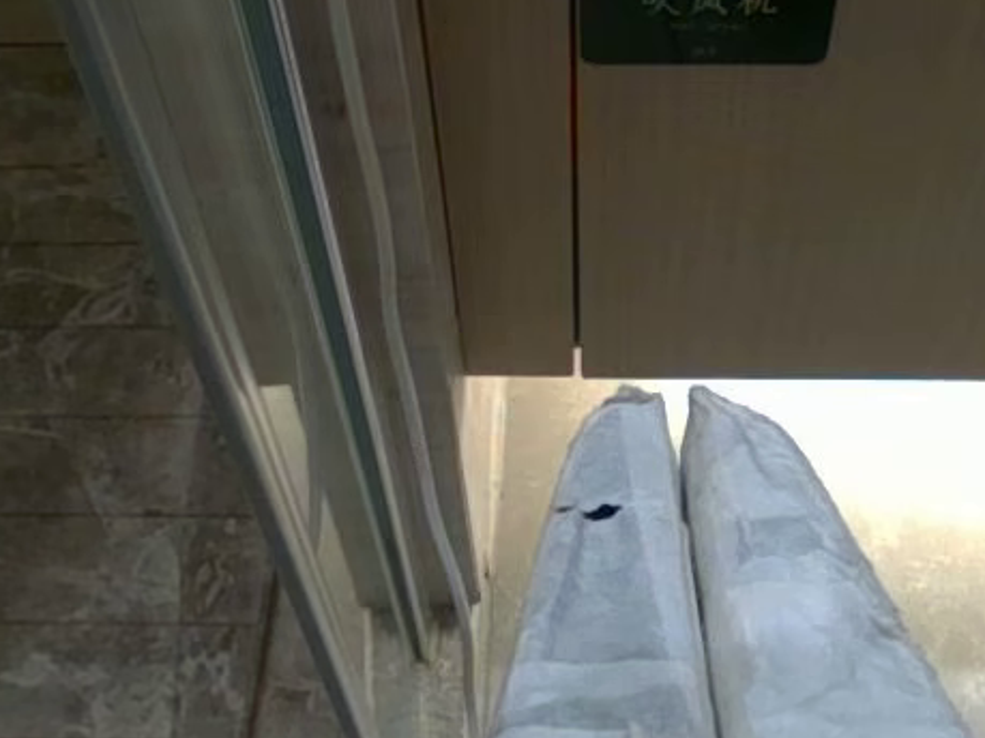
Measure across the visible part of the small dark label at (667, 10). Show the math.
Actual span ≈ 9.3 cm
Opposite edges: (578, 10), (833, 10)
Span in pixels = 833 − 578 = 255 px
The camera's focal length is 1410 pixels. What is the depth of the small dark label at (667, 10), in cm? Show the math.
Depth = focal length × actual span / span in pixels = 1410 × 9.3 / 255 = 51.4 cm
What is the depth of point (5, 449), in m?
0.883
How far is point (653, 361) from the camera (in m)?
0.688
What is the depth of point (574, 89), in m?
0.547
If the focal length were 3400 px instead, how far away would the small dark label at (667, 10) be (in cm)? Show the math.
Depth = focal length × actual span / span in pixels = 3400 × 9.3 / 255 = 124.0 cm
